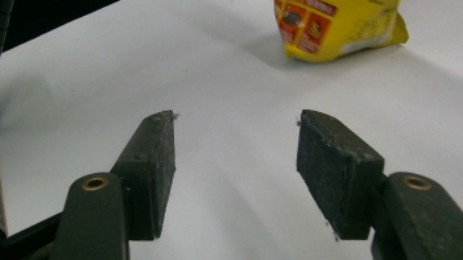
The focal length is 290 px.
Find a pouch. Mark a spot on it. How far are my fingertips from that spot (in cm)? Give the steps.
Where the fingertips would meet: at (237, 135), depth ~ 11.2 cm
Pouch: at (338, 13), depth ~ 17.9 cm
Forward = object depth - fingertip depth = 17.9 - 11.2 = 6.7 cm
Right of the fingertips ~ 6.9 cm
Down from the fingertips ~ -7.2 cm
Total distance = sqrt(forward**2 + right**2 + down**2) = sqrt(6.7**2 + 6.9**2 + (-7.2)**2) = 12.0 cm
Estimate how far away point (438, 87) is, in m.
0.19
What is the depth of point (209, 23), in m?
0.29
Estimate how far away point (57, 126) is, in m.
0.23
